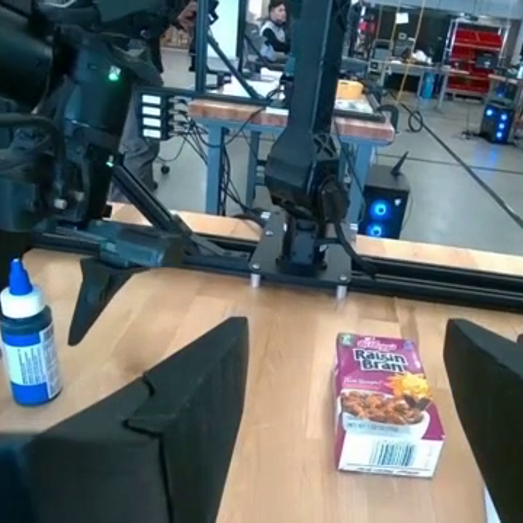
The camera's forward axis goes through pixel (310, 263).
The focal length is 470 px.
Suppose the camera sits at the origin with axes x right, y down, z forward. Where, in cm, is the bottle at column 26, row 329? (-20.3, 5.1, 34.0)
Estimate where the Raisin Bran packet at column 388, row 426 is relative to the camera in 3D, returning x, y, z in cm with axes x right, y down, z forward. (5.9, 12.1, 33.9)
